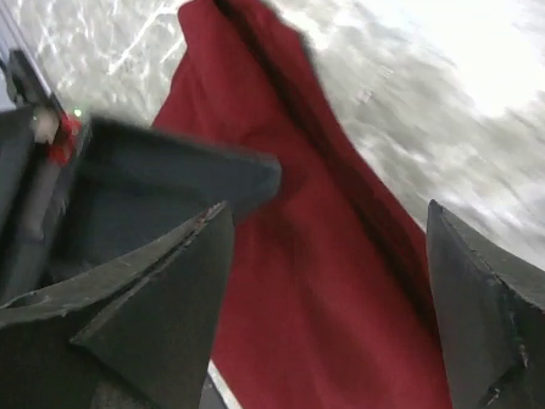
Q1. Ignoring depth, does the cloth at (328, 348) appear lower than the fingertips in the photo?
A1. yes

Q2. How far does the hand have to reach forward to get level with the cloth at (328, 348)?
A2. about 0.6cm

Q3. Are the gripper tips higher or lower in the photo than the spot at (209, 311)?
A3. higher

